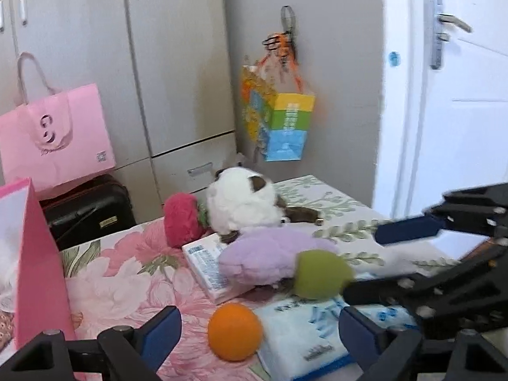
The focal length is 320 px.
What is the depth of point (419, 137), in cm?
70.8
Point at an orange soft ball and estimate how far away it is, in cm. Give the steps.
Position in the image: (235, 329)
Endpoints: (207, 332), (262, 332)
Apparent size = 262 - 207 = 55 px
True size: about 3.9 cm
Depth = focal length * true size / apparent size = 320 * 3.9 / 55 = 22.7 cm
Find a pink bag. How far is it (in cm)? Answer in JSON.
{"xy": [54, 139], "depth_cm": 70.0}
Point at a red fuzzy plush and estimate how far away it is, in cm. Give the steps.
Position in the image: (182, 225)
Endpoints: (164, 224), (198, 214)
Apparent size = sqrt((198 - 164)^2 + (224 - 214)^2) = 35 px
True size: about 3.7 cm
Depth = focal length * true size / apparent size = 320 * 3.7 / 35 = 33.8 cm
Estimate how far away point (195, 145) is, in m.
1.113
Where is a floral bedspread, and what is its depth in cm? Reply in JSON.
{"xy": [122, 278], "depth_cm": 31.1}
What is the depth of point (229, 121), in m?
1.152
